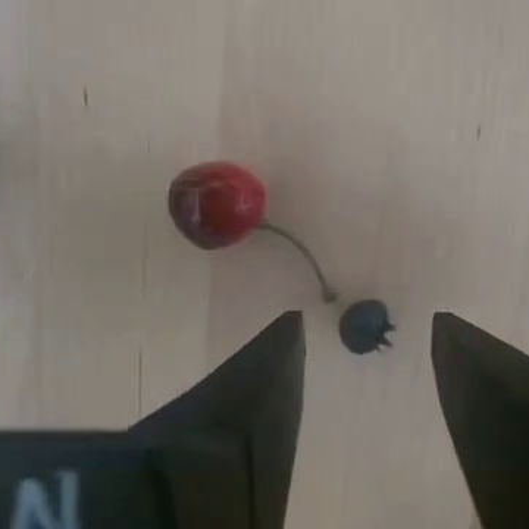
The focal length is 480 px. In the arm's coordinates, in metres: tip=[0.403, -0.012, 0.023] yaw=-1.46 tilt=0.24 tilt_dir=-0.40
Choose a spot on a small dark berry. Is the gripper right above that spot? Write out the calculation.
Small dark berry: pixel (363, 324)
Where the gripper would land: (338, 309)
Offset right in the picture ≈ 0.007 m
Offset up in the picture ≈ -0.004 m
Picture right, in the arm's axes = (cos(yaw), sin(yaw)) = (cos(-1.46), sin(-1.46)) = (0.111, -0.994)
Picture up, in the arm's axes = (-sin(yaw), cos(yaw)) = (0.994, 0.111)
Move = offset right × picture right + offset up × picture up = 0.007 × (0.111, -0.994) + (-0.004) × (0.994, 0.111) = (-0.003, -0.007) m
New position = tip + move = (0.403, -0.012) + (-0.003, -0.007) = (0.400, -0.019) m
Length of the move = √((-0.003)² + (-0.007)²) = 0.008 m
Lined up (within 0.02 m)? 0.008 < 0.02, so yes
